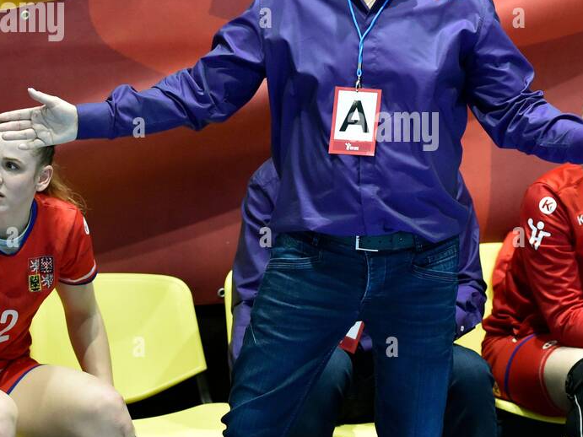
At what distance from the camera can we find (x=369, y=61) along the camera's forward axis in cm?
267

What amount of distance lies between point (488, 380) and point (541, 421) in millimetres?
325

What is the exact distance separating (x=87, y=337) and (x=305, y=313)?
41.9 inches

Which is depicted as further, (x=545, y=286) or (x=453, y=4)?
(x=545, y=286)

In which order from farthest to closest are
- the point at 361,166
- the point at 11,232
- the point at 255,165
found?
the point at 255,165 > the point at 11,232 > the point at 361,166

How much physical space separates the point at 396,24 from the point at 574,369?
3.79ft

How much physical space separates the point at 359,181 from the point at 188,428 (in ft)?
3.86

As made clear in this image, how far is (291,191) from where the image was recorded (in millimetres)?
2729

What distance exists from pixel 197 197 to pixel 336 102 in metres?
1.51

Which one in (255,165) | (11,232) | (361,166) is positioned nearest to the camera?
(361,166)

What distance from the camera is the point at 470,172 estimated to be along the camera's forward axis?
13.5ft

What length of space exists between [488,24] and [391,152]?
1.19 ft

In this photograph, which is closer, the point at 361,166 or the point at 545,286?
the point at 361,166

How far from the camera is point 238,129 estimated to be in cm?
406

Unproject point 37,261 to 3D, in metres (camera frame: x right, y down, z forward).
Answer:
(-0.66, 0.11, 3.51)

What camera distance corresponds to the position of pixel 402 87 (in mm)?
2662

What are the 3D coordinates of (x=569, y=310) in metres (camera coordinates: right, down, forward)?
(0.73, 0.24, 3.47)

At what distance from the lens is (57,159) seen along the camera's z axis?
3974 millimetres

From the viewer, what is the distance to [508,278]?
3712 mm

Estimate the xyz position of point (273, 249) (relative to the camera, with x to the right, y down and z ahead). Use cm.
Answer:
(-4, 6, 280)

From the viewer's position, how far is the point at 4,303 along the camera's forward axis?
138 inches

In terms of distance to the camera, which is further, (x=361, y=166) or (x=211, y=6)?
(x=211, y=6)

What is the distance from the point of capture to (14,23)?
395 cm
